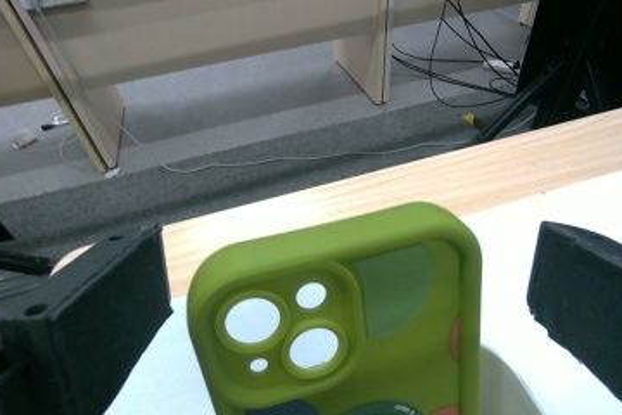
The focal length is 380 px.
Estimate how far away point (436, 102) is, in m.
1.691
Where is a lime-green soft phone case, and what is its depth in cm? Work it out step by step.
Position in the image: (334, 306)
Edge pixels: (189, 308), (479, 308)
Size in the image = 479 − 189 = 290 px
Real size ≈ 7.6 cm
Depth = focal length × real size ÷ size in the image = 380 × 7.6 ÷ 290 = 10.0 cm
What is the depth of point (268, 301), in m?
0.091
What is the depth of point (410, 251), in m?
0.093
